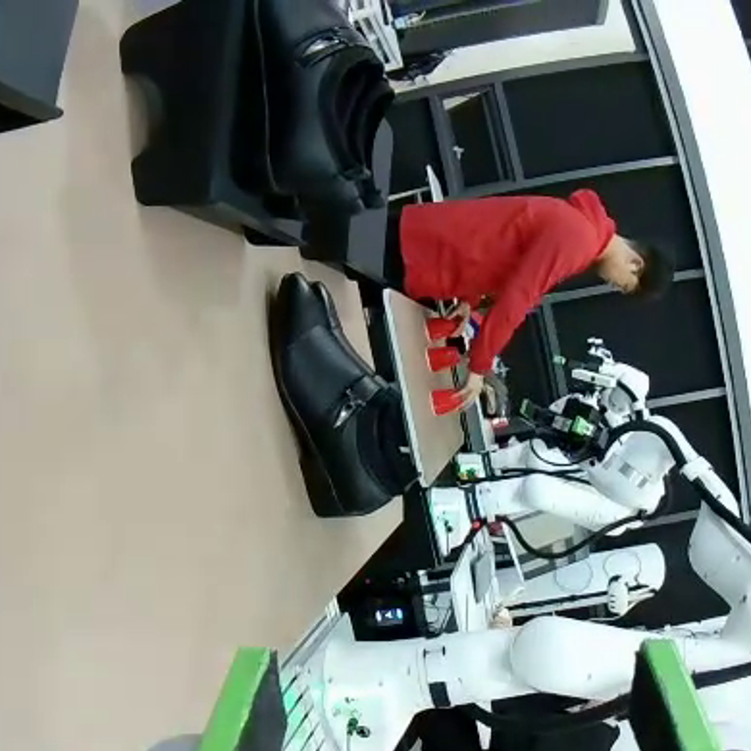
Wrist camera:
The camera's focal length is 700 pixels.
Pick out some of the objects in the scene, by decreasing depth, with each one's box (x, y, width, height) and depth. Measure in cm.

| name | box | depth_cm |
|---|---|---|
| red cup | [426, 318, 32, 23] | 263.2 |
| red cup | [426, 347, 36, 25] | 256.3 |
| black leather shoe | [268, 273, 148, 245] | 71.4 |
| black leather shoe | [254, 0, 123, 214] | 46.5 |

